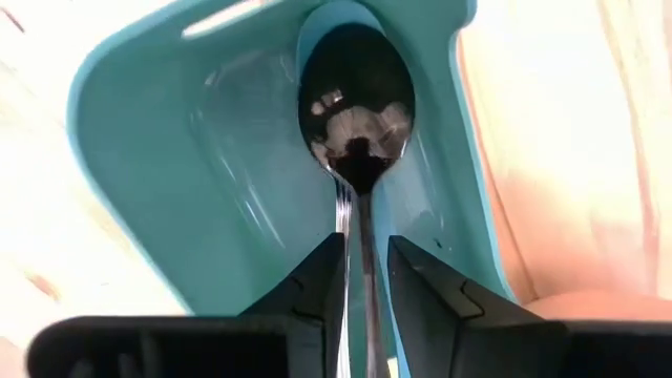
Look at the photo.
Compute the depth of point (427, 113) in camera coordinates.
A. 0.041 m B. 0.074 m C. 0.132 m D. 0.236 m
C. 0.132 m
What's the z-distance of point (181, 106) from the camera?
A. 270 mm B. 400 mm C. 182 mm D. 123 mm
D. 123 mm
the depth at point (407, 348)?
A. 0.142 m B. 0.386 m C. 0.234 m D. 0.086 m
D. 0.086 m
